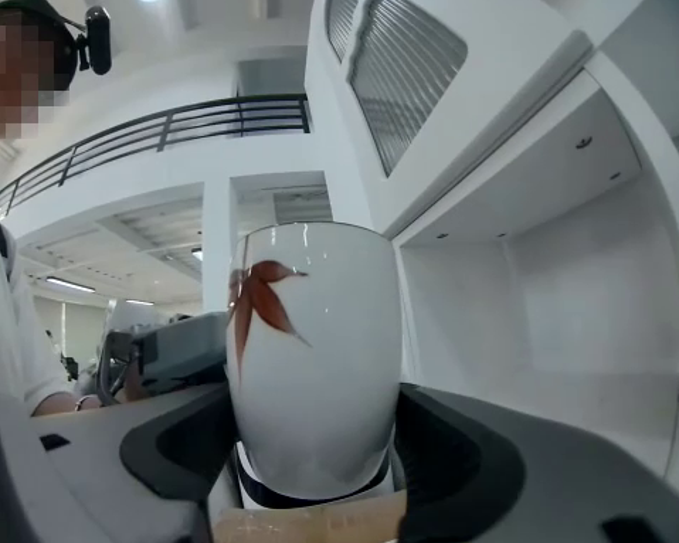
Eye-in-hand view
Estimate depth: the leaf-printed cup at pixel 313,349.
60mm.
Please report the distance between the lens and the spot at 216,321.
98mm.
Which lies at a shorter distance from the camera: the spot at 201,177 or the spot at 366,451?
The spot at 366,451.
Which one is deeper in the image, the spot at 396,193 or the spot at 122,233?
The spot at 122,233.
